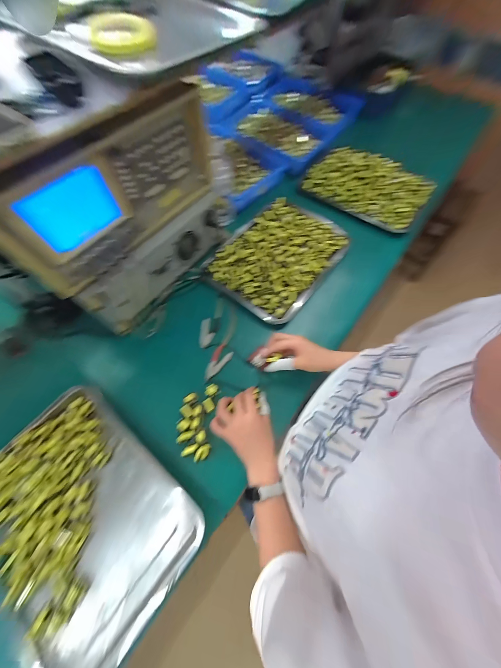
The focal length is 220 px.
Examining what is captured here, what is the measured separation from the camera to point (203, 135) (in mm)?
469

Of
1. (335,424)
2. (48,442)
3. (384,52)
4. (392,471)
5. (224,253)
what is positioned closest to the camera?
(392,471)

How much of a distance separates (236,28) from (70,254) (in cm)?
54.7

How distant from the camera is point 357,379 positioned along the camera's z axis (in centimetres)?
29.9

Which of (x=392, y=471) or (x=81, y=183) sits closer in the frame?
(x=392, y=471)

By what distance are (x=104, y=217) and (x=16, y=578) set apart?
607mm

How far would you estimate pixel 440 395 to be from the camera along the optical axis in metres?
0.20

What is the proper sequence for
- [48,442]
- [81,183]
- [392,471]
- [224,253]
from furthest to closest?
[224,253] → [48,442] → [81,183] → [392,471]

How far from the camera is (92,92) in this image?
304 millimetres

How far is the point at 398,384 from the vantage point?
0.824ft

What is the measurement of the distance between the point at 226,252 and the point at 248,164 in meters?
0.40

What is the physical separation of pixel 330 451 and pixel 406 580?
101mm

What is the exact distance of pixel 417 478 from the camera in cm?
17.8

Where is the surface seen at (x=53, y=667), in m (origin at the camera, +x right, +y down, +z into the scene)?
(-0.284, 0.482, 0.324)

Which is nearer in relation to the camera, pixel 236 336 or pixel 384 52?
pixel 236 336

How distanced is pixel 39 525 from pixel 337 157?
1.13m

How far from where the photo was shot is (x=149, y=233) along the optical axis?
1.611 feet

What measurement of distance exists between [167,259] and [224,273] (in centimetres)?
14.6

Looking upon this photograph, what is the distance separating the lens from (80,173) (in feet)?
1.16

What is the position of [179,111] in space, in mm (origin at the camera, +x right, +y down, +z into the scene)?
(-121, -383, 386)

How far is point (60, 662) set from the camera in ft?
1.08

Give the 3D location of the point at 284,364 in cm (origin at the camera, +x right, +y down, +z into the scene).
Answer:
(6.8, 6.1, 45.6)

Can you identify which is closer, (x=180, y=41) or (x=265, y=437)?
(x=265, y=437)
